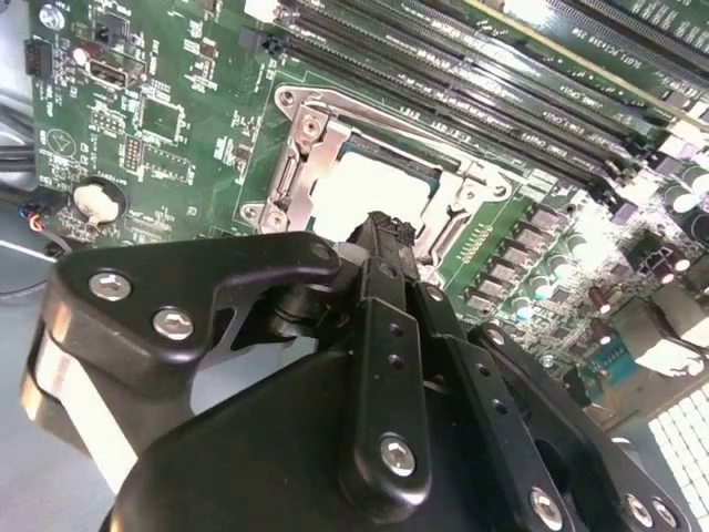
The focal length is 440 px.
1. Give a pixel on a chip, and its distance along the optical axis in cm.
371,193, 18 cm
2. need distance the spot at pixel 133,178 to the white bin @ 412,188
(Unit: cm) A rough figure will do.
Not in the image.
